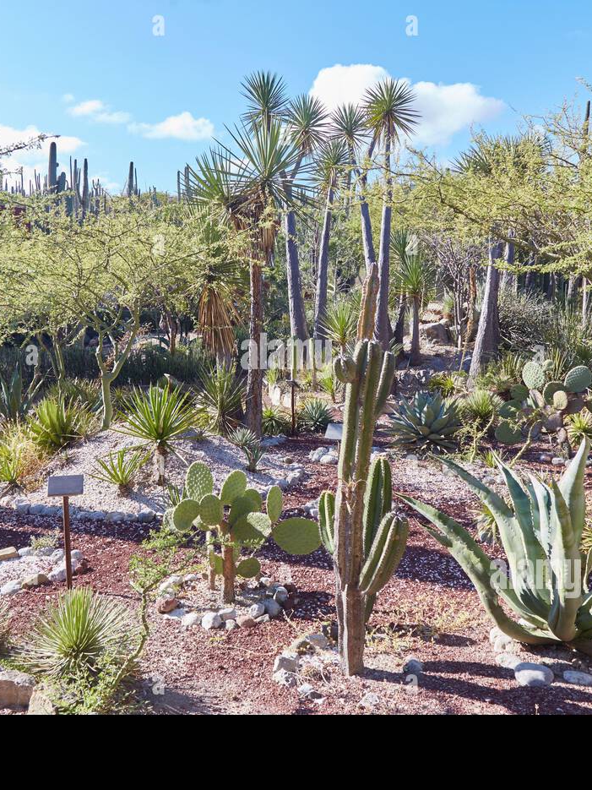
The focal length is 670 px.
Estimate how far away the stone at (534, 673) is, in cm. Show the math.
Edge pixels: (514, 674), (553, 674)
Physical size ≈ 20.2 cm
Size in pixels = 553 - 514 = 39 px
Distance = focal length × physical size / size in pixels = 670 × 20.2 / 39 = 347.0 cm
